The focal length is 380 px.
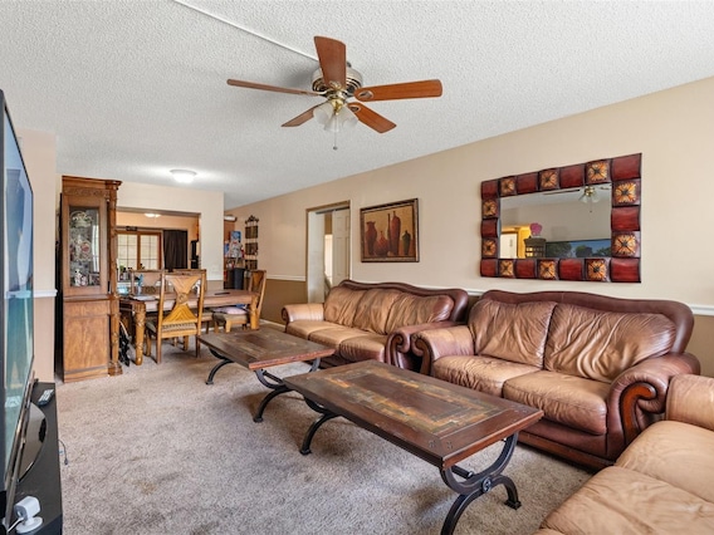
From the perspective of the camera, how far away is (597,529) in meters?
1.09

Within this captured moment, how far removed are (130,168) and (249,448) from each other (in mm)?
4162

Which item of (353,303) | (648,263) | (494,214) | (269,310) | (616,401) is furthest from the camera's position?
(269,310)

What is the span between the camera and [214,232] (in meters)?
6.48

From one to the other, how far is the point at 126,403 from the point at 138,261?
317 inches

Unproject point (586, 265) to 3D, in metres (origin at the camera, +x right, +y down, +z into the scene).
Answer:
(1.78, -0.01, 2.93)

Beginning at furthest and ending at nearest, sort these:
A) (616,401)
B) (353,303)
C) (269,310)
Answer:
1. (269,310)
2. (353,303)
3. (616,401)

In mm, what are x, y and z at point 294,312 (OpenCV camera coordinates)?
(-760, 550, 4749)

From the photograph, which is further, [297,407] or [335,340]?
[335,340]

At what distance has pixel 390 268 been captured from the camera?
4.71 metres

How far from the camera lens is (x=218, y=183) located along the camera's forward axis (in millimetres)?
5900

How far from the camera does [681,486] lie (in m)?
1.30

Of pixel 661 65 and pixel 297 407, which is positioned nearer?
pixel 661 65

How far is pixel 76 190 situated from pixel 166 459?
2.97 metres

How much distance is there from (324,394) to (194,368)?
8.66 ft

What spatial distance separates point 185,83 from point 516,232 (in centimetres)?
284

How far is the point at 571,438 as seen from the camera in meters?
2.15

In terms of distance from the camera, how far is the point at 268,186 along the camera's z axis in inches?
239

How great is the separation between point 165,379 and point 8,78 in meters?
2.64

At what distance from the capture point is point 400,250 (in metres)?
4.51

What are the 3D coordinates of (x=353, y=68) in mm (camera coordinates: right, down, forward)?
(-17, -1215, 2345)

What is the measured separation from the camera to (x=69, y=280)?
3.89 metres

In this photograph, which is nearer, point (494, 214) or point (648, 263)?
point (648, 263)
